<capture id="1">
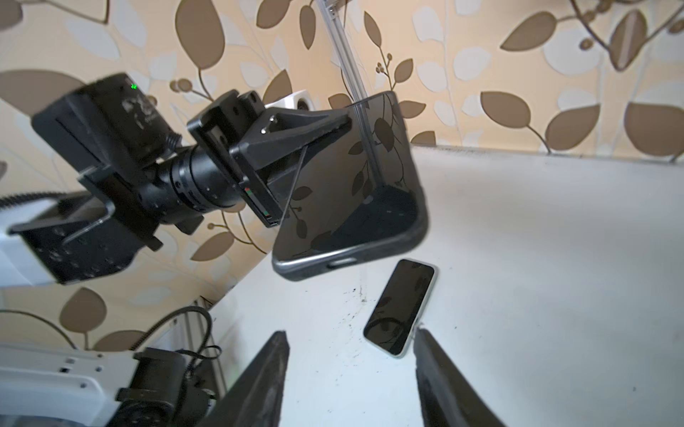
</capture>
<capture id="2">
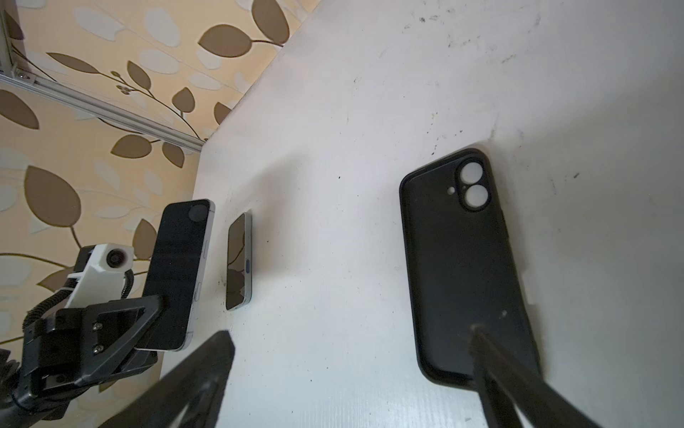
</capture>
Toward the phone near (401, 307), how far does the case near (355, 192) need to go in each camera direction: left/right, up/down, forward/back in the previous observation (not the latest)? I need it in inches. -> right: 3.1, down: 6.1, forward: 10.5
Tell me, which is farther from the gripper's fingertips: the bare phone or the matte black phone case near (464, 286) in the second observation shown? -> bare phone
